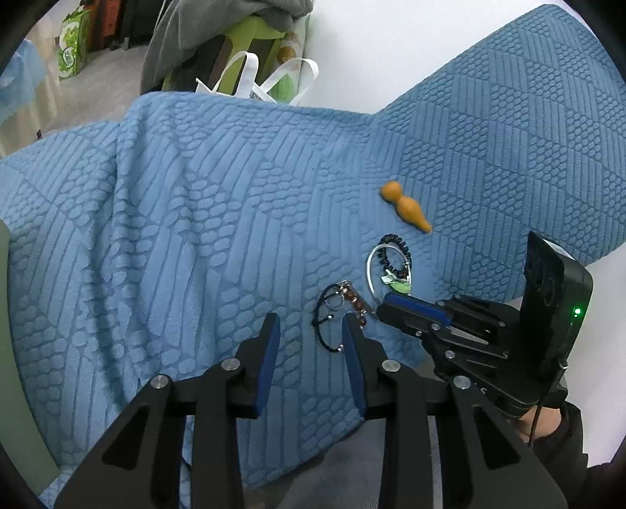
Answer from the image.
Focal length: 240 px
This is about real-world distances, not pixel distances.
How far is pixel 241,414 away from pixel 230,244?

12.2 cm.

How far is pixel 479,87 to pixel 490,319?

30.3 cm.

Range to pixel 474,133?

23.9 cm.

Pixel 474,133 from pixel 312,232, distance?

26.8 cm.

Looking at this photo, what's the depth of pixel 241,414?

6.7 cm.

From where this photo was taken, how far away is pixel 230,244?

16.6 cm.

